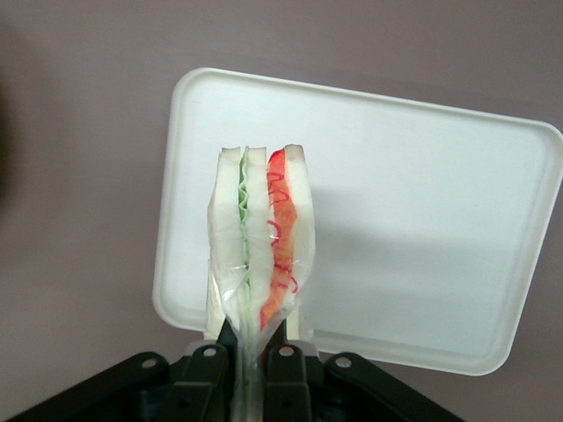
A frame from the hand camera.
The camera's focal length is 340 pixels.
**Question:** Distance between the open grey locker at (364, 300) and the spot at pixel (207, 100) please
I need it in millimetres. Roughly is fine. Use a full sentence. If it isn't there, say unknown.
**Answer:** unknown

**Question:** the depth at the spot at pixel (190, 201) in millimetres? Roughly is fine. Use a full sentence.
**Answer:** The spot at pixel (190, 201) sits 348 millimeters from the camera.

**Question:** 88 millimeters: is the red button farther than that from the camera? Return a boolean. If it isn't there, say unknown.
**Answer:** unknown

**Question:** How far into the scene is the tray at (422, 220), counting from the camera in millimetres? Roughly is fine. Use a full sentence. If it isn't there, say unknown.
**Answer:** Along the camera's viewing axis, the tray at (422, 220) is 343 millimeters out.

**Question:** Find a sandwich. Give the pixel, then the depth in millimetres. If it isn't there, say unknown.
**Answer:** (261, 246), 153 millimeters

